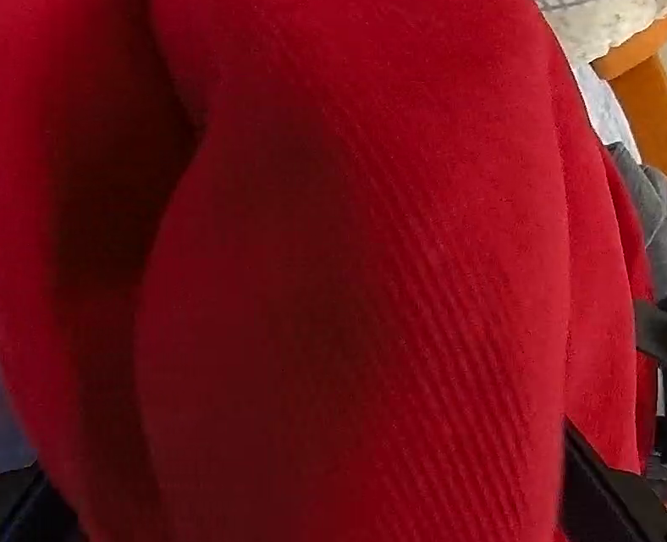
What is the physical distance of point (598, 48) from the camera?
437 millimetres

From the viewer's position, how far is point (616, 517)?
7.2 cm

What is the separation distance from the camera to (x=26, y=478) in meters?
0.072

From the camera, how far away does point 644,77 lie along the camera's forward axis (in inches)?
30.93

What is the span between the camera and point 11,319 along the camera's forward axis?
7.4 cm

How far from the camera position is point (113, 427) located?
75 millimetres

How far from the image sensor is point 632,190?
1.341ft

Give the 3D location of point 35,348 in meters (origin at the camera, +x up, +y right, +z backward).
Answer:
(-0.013, -0.049, -0.075)

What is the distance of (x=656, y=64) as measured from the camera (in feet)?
2.522

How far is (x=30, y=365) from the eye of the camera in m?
0.074
